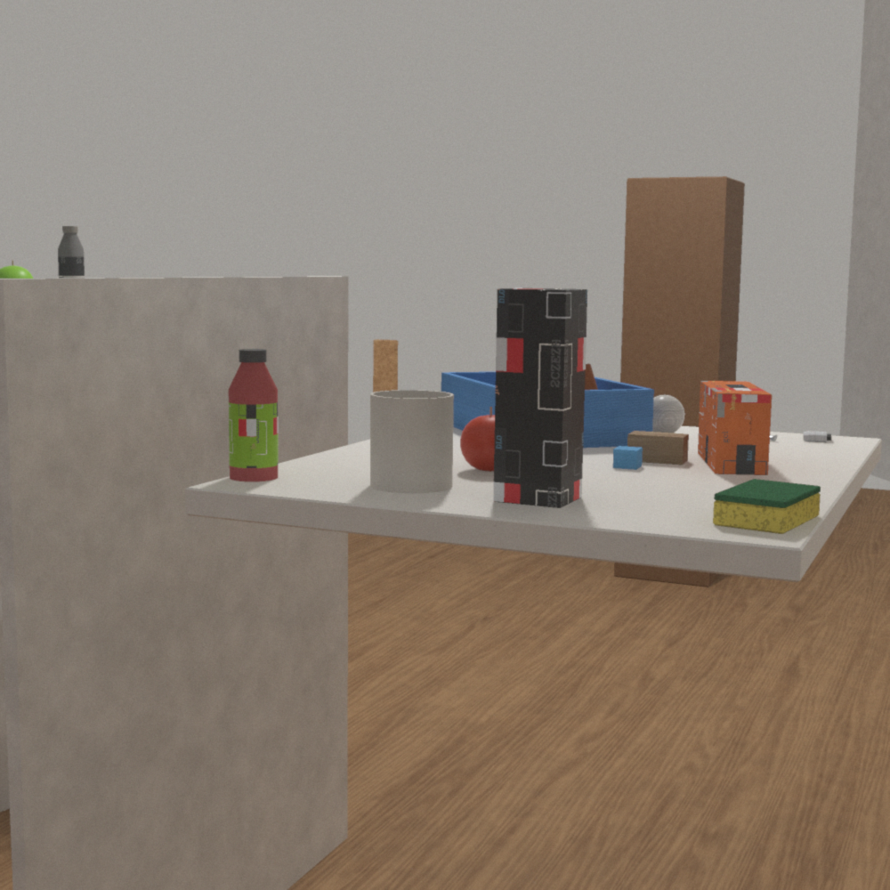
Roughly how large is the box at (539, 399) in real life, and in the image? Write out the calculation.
Actual size ≈ 21.3 cm
Edges: (538, 505), (542, 288)
Apparent size = √((542 - 538)² + (505 - 288)²) = 217 px
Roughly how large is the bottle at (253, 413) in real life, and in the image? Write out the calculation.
Actual size ≈ 14.2 cm
Edges: (253, 349), (253, 481)
Apparent size = 481 - 349 = 132 px
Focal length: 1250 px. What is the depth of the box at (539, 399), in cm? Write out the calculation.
Distance from the camera = focal length · actual size / apparent size = 1250 · 21.3 / 217 = 122.7 cm
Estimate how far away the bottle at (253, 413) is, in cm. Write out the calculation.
Distance from the camera = focal length · actual size / apparent size = 1250 · 14.2 / 132 = 134.5 cm
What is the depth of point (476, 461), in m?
1.417
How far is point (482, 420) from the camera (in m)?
1.420
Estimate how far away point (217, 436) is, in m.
1.763
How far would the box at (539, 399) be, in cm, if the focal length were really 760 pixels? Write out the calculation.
Distance from the camera = focal length · actual size / apparent size = 760 · 21.3 / 217 = 74.6 cm
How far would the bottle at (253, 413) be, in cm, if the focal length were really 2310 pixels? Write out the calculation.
Distance from the camera = focal length · actual size / apparent size = 2310 · 14.2 / 132 = 248.5 cm
